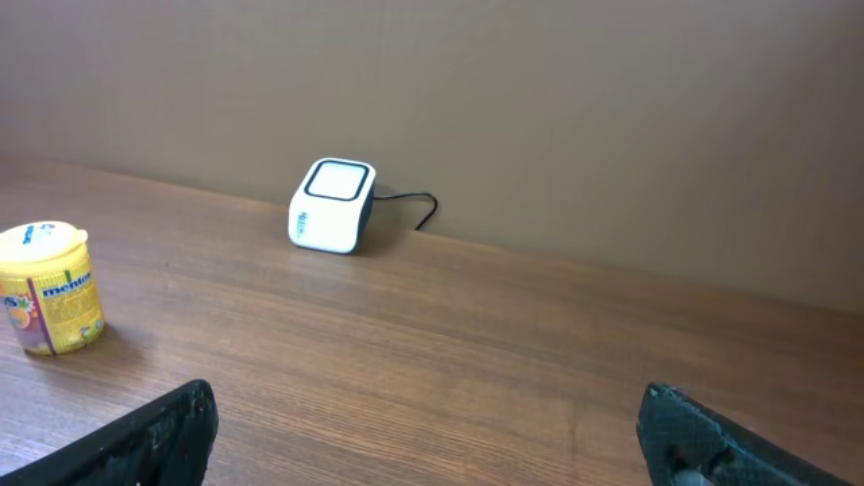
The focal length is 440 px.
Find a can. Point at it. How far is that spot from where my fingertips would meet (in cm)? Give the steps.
Where the fingertips would meet: at (427, 402), depth ≈ 9.5 cm
Can: at (49, 292), depth ≈ 31.9 cm
Forward = object depth - fingertip depth = 31.9 - 9.5 = 22.4 cm
Right of the fingertips ≈ -27.9 cm
Down from the fingertips ≈ 0.3 cm
Total distance = √(forward² + right² + down²) = √(22.4² + (-27.9)² + 0.3²) = 35.8 cm
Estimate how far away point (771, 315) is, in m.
0.550
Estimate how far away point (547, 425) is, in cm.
34.0
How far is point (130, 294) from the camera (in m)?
0.426
